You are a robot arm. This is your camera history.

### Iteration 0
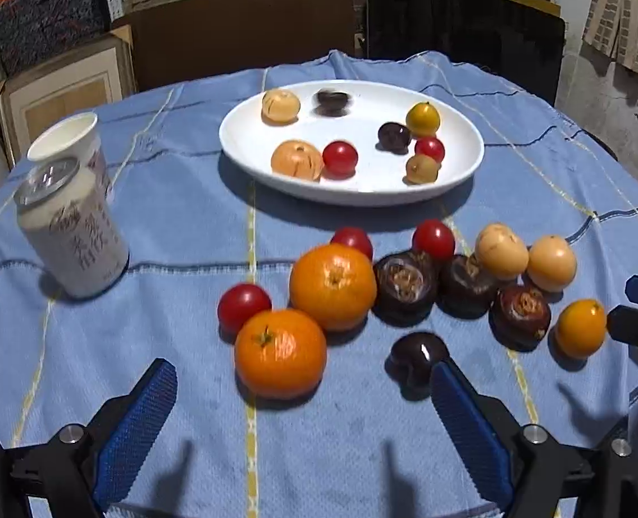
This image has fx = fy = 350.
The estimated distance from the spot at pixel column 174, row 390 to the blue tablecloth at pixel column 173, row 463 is 6.9 centimeters.

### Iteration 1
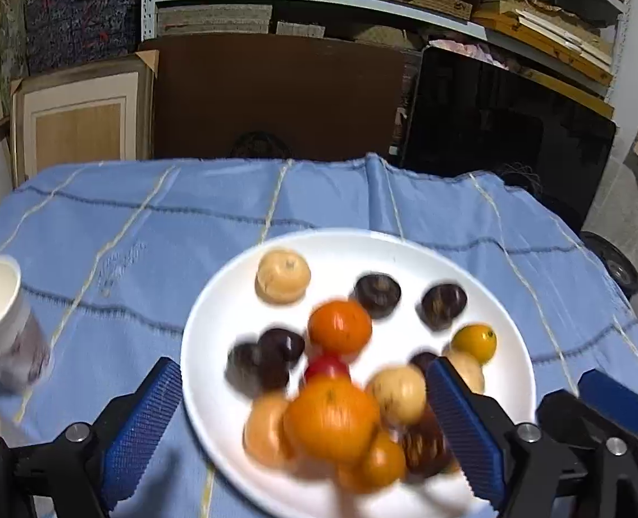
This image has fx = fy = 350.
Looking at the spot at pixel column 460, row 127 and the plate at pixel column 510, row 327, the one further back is the spot at pixel column 460, row 127.
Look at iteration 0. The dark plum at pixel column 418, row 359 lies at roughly 16.2 centimeters from the camera.
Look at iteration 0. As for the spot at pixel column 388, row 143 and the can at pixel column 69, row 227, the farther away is the spot at pixel column 388, row 143.
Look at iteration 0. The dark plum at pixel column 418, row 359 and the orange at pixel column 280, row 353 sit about 6.8 centimeters from each other.
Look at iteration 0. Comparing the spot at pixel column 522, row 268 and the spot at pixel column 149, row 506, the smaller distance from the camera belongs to the spot at pixel column 149, row 506.
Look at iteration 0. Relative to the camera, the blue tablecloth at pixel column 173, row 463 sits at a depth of 14.0 centimeters.
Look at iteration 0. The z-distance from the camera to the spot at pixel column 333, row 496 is 13.4 centimeters.
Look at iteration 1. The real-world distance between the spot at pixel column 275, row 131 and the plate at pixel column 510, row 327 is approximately 103.1 centimeters.
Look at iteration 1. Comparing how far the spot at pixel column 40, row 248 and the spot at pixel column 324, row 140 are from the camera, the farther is the spot at pixel column 324, row 140.
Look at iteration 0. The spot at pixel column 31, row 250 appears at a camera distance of 23.1 centimeters.
